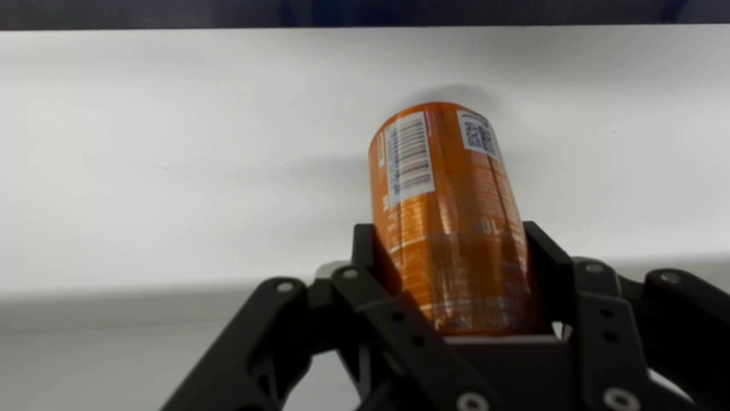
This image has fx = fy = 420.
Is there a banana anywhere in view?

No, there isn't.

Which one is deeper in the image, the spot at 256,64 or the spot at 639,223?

My answer is the spot at 639,223.

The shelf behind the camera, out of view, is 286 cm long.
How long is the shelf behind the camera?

286 cm

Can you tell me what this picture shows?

A black robotic gripper is holding a shiny orange can with a barcode over a plain white surface.

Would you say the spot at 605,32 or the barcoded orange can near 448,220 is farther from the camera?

I'd go with the spot at 605,32.

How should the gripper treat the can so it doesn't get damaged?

Grip its sides gently to avoid denting it.

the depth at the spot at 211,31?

I'd say 19.6 cm.

